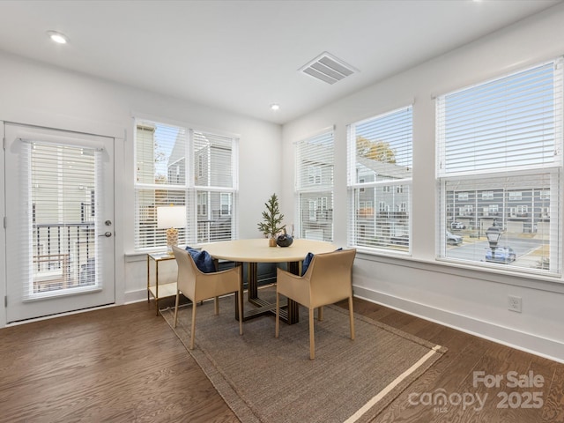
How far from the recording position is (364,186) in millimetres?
3441

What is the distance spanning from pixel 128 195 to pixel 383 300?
3.47 meters

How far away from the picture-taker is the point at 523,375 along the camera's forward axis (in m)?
1.83

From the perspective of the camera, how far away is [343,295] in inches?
89.1

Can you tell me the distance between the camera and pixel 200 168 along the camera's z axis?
152 inches

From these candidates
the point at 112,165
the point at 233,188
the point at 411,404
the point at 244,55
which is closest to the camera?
the point at 411,404

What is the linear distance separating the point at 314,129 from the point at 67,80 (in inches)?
125

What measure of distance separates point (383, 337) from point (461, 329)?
2.68ft

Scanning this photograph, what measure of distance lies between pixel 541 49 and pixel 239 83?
2.89 meters

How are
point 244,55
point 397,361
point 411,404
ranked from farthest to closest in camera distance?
point 244,55
point 397,361
point 411,404

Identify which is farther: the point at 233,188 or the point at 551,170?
the point at 233,188

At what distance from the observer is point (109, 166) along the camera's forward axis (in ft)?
10.3

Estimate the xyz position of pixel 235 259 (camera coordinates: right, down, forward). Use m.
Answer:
(-0.41, 0.43, 2.29)

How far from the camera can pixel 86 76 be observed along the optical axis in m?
3.00

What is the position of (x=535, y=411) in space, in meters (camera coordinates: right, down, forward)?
(1.51, 1.19, 1.52)

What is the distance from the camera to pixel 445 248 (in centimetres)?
269

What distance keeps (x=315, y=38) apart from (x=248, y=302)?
2.95 meters

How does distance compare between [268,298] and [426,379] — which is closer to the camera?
[426,379]

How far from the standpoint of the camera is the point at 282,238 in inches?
114

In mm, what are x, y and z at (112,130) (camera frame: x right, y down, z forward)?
(-2079, -988, 3133)

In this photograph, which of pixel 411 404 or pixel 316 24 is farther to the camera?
pixel 316 24

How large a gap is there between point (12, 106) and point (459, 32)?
4400mm

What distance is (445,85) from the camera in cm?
260
